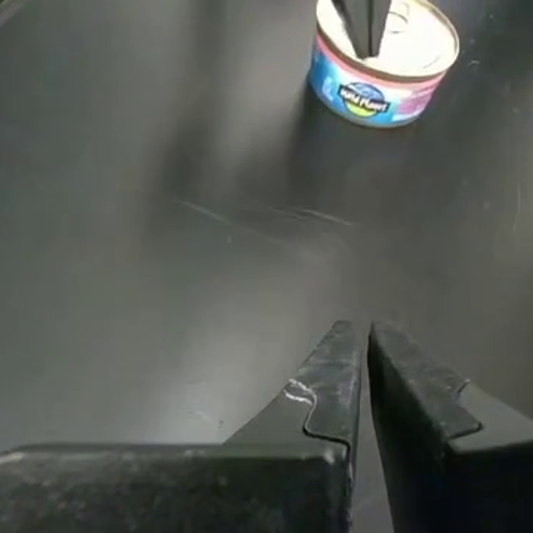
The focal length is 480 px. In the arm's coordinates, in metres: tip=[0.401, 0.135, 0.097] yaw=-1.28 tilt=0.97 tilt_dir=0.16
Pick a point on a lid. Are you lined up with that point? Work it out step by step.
Lid: pixel (419, 42)
Where the gripper would land if lowered vertically: (305, 451)
Offset right in the image ≈ 0.052 m
Offset up in the image ≈ 0.213 m
Image right, in the arm's axes = (cos(yaw), sin(yaw)) = (cos(-1.28), sin(-1.28)) = (0.287, -0.958)
Image up, in the arm's axes = (-sin(yaw), cos(yaw)) = (0.958, 0.287)
Move = offset right · image right + offset up · image up = 0.052 · (0.287, -0.958) + 0.213 · (0.958, 0.287) = (0.219, 0.011) m
New position = tip + move = (0.401, 0.135) + (0.219, 0.011) = (0.620, 0.146) m
Distance to move = √(0.219² + 0.011²) = 0.219 m
Lined up (within 0.02 m)? 0.219 ≥ 0.02, so no
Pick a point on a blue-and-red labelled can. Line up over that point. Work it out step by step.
Blue-and-red labelled can: pixel (376, 89)
Where the gripper would land if lowered vertically: (305, 451)
Offset right in the image ≈ 0.030 m
Offset up in the image ≈ 0.188 m
Image right, in the arm's axes = (cos(yaw), sin(yaw)) = (cos(-1.28), sin(-1.28)) = (0.287, -0.958)
Image up, in the arm's axes = (-sin(yaw), cos(yaw)) = (0.958, 0.287)
Move = offset right · image right + offset up · image up = 0.030 · (0.287, -0.958) + 0.188 · (0.958, 0.287) = (0.189, 0.025) m
New position = tip + move = (0.401, 0.135) + (0.189, 0.025) = (0.590, 0.160) m
Distance to move = √(0.189² + 0.025²) = 0.191 m
Already lined up (within 0.02 m)? 0.191 ≥ 0.02, so no
